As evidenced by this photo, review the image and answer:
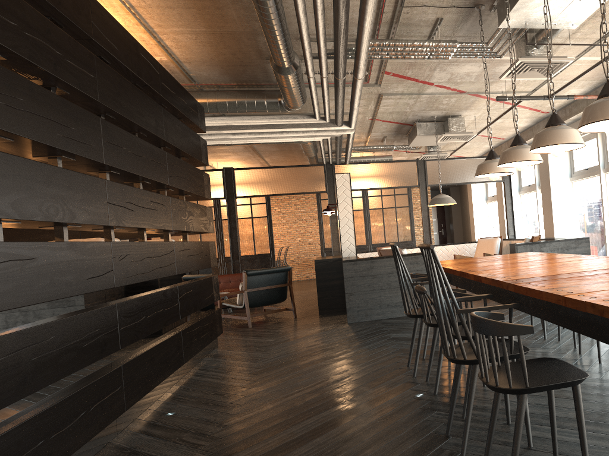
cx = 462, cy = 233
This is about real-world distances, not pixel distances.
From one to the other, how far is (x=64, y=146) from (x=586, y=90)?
676 cm

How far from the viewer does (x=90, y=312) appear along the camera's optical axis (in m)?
2.74

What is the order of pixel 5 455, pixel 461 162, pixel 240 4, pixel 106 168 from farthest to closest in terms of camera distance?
pixel 461 162, pixel 240 4, pixel 106 168, pixel 5 455

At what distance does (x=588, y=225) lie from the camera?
9201 mm

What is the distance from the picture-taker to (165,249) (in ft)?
13.2

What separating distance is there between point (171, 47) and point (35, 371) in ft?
12.0

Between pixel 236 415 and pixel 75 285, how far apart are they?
1.24m

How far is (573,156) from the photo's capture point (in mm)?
9553

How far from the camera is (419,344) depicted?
12.4 ft

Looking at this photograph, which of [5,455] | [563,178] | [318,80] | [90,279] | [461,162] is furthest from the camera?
[461,162]

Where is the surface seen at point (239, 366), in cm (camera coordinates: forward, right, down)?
(457, -204, 124)

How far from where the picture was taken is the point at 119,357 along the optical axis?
3.17 m

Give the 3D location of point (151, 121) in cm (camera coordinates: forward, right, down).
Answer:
(396, -248, -89)

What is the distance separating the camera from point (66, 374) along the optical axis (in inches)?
96.8

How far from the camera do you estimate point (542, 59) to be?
496cm

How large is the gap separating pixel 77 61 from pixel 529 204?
387 inches

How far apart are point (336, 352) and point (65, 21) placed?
10.7 feet

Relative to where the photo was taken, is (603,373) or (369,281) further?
(369,281)

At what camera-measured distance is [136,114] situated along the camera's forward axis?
365 centimetres

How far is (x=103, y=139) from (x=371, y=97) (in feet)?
14.2

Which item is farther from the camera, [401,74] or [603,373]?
[401,74]

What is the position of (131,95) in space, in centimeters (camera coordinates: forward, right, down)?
(358, -239, -99)

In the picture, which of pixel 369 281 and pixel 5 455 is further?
pixel 369 281
